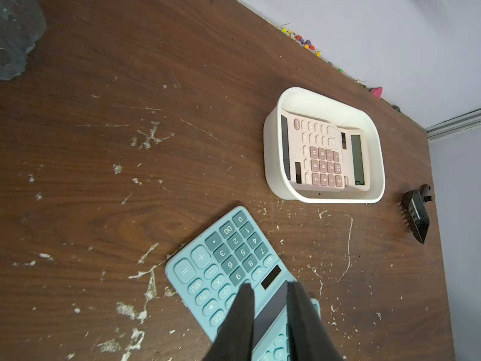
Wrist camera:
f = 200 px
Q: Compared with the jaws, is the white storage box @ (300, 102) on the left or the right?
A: Right, that's it.
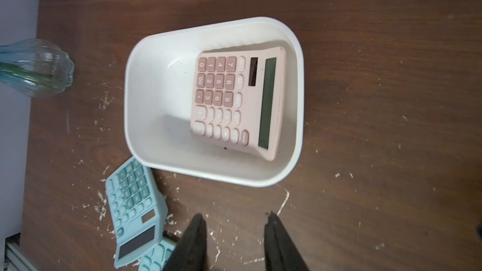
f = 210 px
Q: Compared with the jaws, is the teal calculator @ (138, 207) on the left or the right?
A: Left, that's it.
